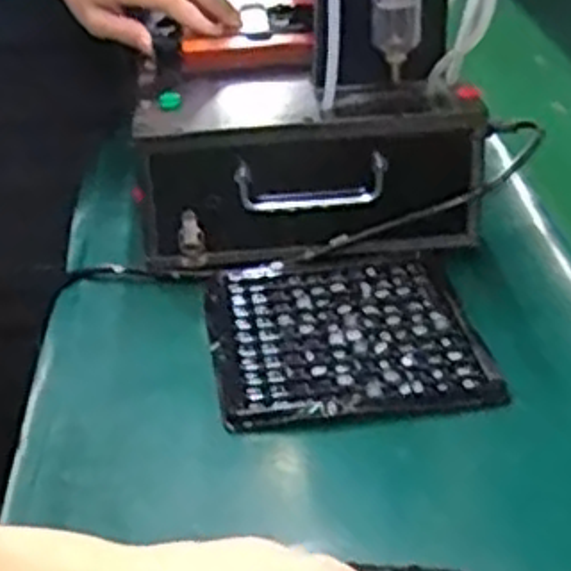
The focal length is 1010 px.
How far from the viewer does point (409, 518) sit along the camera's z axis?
1.725ft

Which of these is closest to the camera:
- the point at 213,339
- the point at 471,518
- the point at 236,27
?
the point at 471,518

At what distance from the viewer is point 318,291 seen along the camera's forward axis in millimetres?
678

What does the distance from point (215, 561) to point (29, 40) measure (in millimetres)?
738

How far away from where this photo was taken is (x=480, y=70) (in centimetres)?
121.7

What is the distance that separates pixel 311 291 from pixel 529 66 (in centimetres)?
64.2

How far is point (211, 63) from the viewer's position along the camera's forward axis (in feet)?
2.47

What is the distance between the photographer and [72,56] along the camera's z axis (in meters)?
0.97

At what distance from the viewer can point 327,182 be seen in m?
0.68

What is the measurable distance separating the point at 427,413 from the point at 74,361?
0.730ft

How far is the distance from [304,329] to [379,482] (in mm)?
133

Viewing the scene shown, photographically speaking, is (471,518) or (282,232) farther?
(282,232)

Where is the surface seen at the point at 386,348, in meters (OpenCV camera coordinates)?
(0.060, 0.038, 0.623)

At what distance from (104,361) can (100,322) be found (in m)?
0.04

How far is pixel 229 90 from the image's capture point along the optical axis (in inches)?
29.60

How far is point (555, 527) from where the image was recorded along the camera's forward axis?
1.695 ft

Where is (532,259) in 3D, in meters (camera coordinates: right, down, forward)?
(0.165, -0.018, 0.698)

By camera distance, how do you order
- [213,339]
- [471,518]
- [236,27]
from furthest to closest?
[236,27], [213,339], [471,518]

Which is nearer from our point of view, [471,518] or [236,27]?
[471,518]

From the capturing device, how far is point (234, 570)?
0.34m

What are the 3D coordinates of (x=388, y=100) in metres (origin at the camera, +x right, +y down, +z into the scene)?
(0.067, -0.122, 0.673)

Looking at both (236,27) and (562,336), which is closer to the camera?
(562,336)

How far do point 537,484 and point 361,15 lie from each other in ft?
1.01
